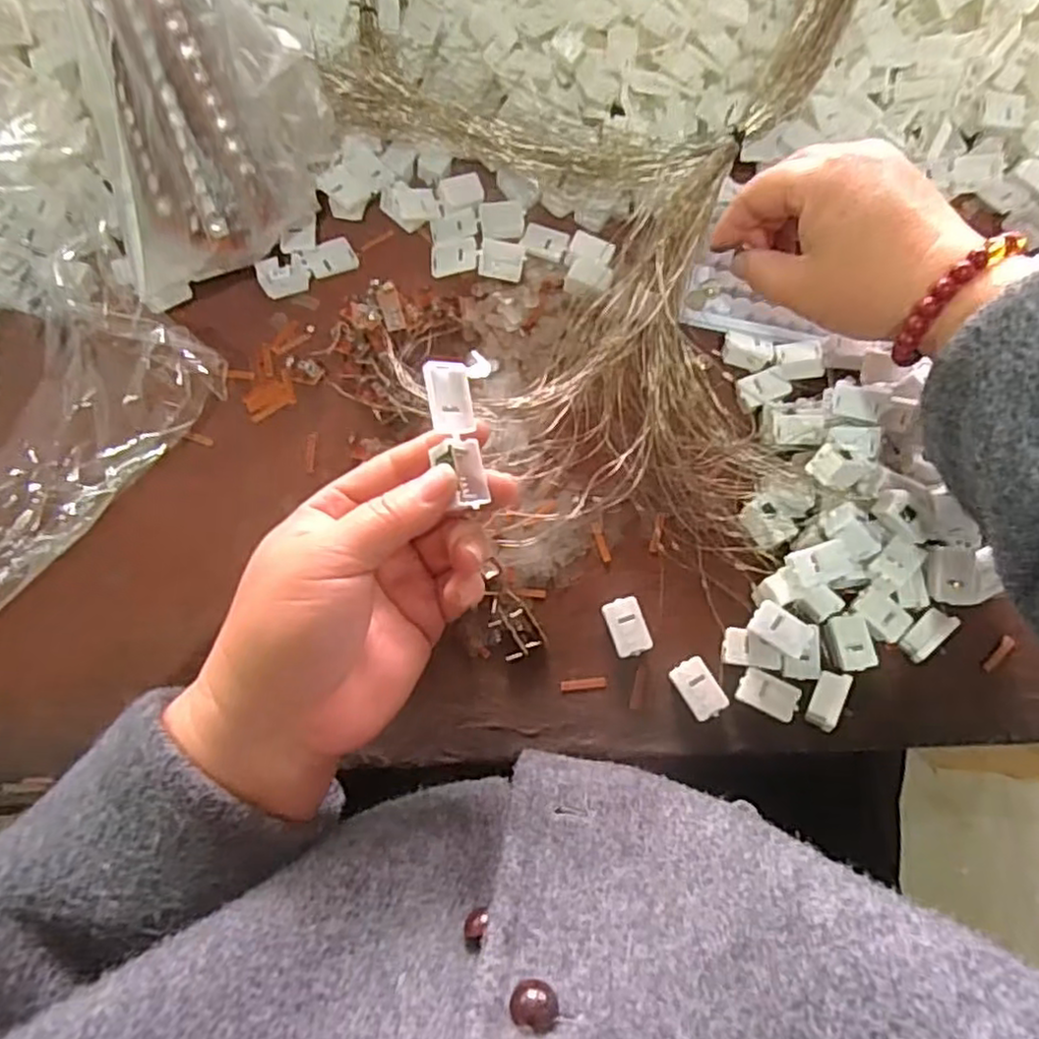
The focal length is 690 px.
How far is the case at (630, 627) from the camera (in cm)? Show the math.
Opposite edges: (616, 598), (638, 656)
Physical size ≈ 3.1 cm
Apparent size = sqrt((638 - 616)^2 + (656 - 598)^2) = 62 px
Depth = focal length * physical size / apparent size = 690 * 3.1 / 62 = 34.5 cm
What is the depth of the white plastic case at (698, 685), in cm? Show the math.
Opposite edges: (681, 661), (718, 717)
Physical size ≈ 3.2 cm
Apparent size = sqrt((718 - 681)^2 + (717 - 661)^2) = 67 px
Depth = focal length * physical size / apparent size = 690 * 3.2 / 67 = 33.0 cm
